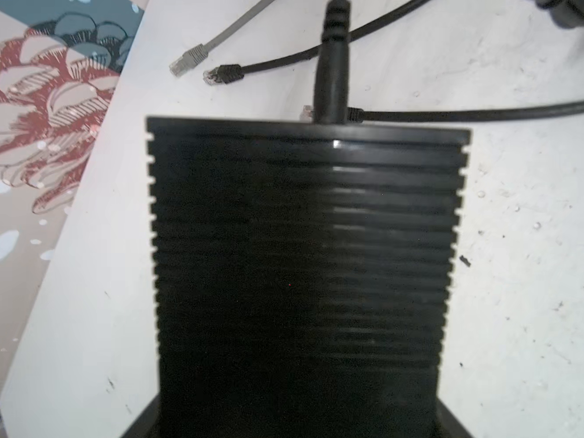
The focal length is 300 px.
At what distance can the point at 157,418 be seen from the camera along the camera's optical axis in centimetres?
7.1

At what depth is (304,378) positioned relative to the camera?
68 millimetres

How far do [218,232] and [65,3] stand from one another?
0.458m

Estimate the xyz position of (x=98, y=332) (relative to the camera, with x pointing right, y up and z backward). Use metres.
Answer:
(-0.226, -0.123, -0.348)

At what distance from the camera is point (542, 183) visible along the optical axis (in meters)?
0.154

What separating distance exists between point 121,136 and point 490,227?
392 millimetres

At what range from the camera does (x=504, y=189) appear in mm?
162

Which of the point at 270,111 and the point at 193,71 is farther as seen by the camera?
the point at 193,71

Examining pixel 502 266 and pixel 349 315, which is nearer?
pixel 349 315

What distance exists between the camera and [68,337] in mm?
381

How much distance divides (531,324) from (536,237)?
41 millimetres

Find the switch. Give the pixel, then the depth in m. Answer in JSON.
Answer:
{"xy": [301, 254], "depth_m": 0.063}

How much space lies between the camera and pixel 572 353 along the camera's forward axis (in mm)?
142

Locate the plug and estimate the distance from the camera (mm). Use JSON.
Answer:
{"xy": [331, 76], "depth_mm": 65}

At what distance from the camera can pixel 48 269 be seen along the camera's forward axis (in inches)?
16.92

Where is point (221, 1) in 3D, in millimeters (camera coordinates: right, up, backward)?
(-72, 206, -299)

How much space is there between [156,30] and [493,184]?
15.13 inches

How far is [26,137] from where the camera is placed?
0.383m
